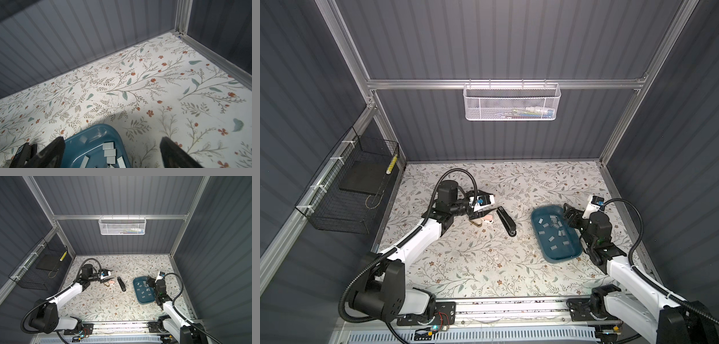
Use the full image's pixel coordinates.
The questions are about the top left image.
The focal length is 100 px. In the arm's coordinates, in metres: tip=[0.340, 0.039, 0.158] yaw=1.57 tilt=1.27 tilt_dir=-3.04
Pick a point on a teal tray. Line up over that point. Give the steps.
Teal tray: at (99, 126)
Going straight down, the gripper lands at: (129, 160)
Gap right in the image ≈ -0.055 m
Gap up in the image ≈ 0.057 m
Image right, in the arm's axes = (cos(yaw), sin(yaw)) = (cos(1.57), sin(1.57)) = (0.001, 1.000)
Image up, in the arm's axes = (-sin(yaw), cos(yaw)) = (-1.000, 0.001)
Move = gap right · image right + gap up · image up = -0.055 · (0.001, 1.000) + 0.057 · (-1.000, 0.001) = (-0.057, -0.055) m
Goal = tip + move = (0.340, 0.039) + (-0.057, -0.055) = (0.283, -0.016) m
Distance to move = √((-0.057)² + (-0.055)²) = 0.079 m
Lined up before the move (within 0.02 m)? 0.079 ≥ 0.02, so no
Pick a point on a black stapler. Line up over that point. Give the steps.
Black stapler: at (21, 154)
Going straight down, the gripper lands at: (129, 160)
Gap right in the image ≈ -0.286 m
Gap up in the image ≈ 0.035 m
Image right, in the arm's axes = (cos(yaw), sin(yaw)) = (cos(1.57), sin(1.57)) = (0.001, 1.000)
Image up, in the arm's axes = (-sin(yaw), cos(yaw)) = (-1.000, 0.001)
Move = gap right · image right + gap up · image up = -0.286 · (0.001, 1.000) + 0.035 · (-1.000, 0.001) = (-0.035, -0.286) m
Goal = tip + move = (0.340, 0.039) + (-0.035, -0.286) = (0.305, -0.247) m
Distance to move = √((-0.035)² + (-0.286)²) = 0.288 m
Lined up before the move (within 0.02 m)? 0.288 ≥ 0.02, so no
